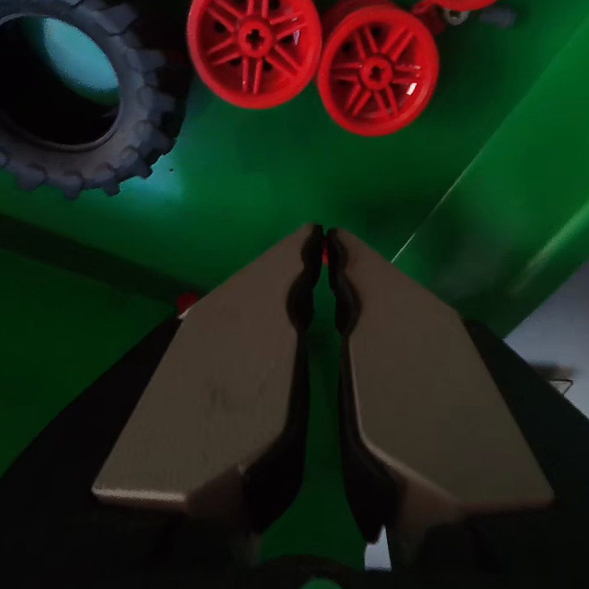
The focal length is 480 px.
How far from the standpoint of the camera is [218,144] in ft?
0.474

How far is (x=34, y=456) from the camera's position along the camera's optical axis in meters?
0.073

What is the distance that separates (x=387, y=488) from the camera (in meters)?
0.070

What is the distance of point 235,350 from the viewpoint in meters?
0.090

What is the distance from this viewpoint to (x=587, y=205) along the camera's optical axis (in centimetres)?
11.7

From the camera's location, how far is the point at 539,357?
0.764 ft

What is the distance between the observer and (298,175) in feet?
0.505

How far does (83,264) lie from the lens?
0.166 meters

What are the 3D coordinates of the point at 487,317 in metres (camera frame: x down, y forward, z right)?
(0.006, 0.138, 0.057)

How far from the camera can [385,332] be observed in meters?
0.092
